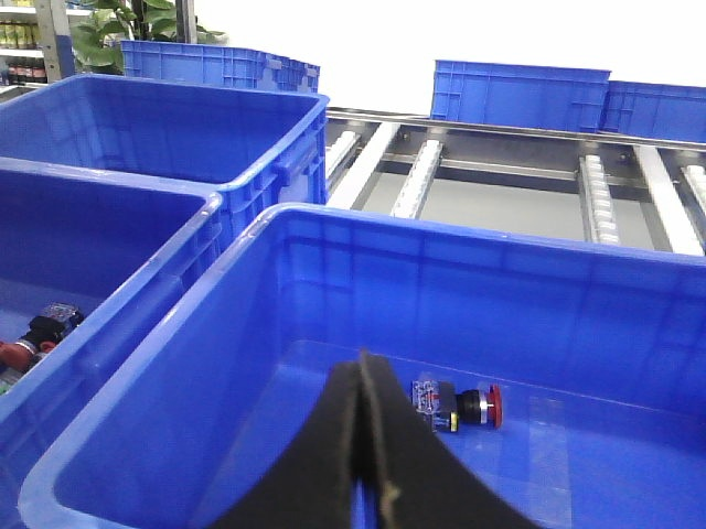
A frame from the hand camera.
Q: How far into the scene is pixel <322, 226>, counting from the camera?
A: 49.8cm
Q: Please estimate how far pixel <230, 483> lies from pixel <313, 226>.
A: 22.8cm
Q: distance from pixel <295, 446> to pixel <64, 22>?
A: 174.2cm
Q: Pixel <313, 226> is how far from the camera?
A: 50.1cm
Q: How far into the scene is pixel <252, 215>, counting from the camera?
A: 58.5cm
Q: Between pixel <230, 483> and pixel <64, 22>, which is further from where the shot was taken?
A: pixel <64, 22>
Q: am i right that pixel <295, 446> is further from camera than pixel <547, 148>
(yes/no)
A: no
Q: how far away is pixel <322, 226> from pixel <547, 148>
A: 72.8cm
